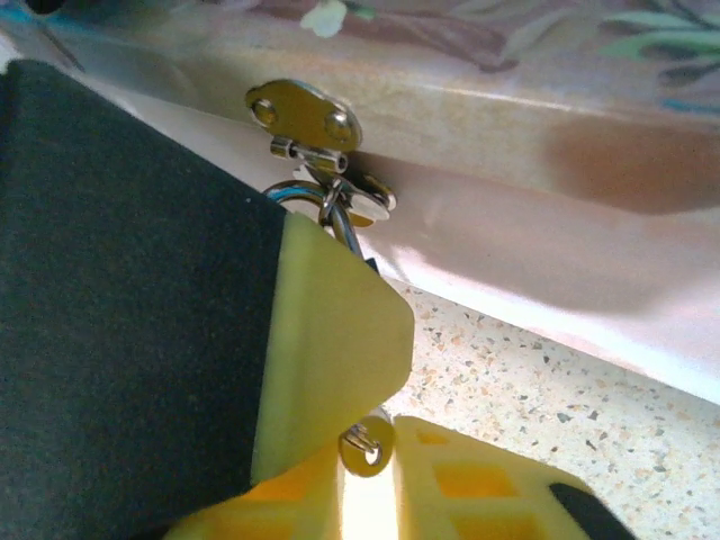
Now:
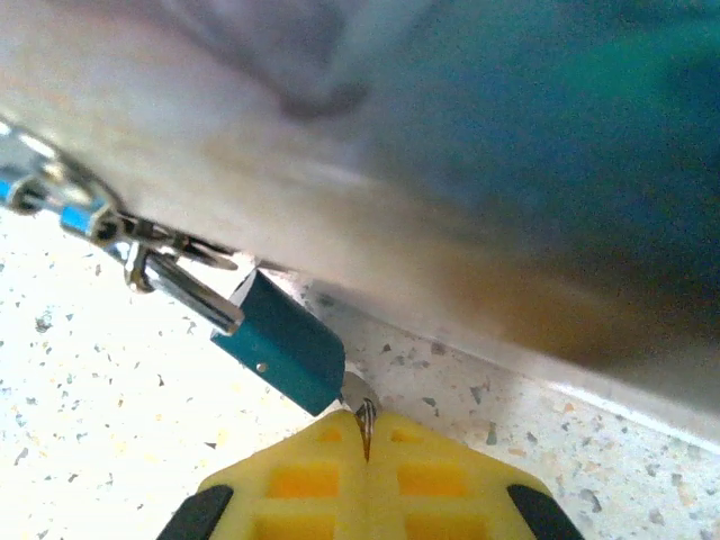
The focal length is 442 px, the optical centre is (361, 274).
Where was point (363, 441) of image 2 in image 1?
on the gripper
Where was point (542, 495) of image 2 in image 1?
on the gripper
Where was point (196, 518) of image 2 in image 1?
on the gripper
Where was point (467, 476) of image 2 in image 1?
on the gripper
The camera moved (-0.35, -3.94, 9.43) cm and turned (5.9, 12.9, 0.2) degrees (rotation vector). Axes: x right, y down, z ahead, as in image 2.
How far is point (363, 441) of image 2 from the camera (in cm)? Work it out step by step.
Same point in image 1: it moves with the camera, so can't triangulate
Depth ≈ 7.8 cm
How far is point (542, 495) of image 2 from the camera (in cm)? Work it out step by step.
Same point in image 1: it moves with the camera, so can't triangulate
Depth ≈ 6.1 cm
